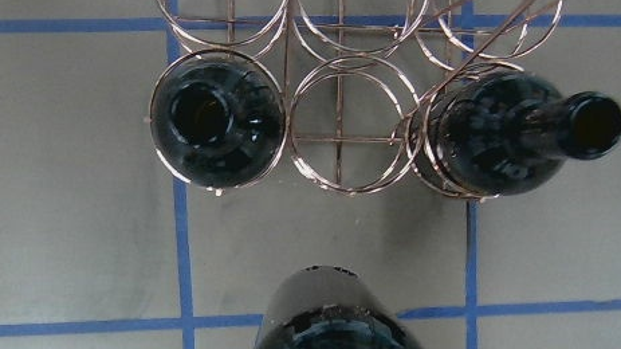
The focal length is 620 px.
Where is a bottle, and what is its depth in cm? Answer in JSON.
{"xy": [217, 112], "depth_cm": 24.8}
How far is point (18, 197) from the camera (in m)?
0.491
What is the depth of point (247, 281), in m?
0.511
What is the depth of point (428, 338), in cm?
52.6
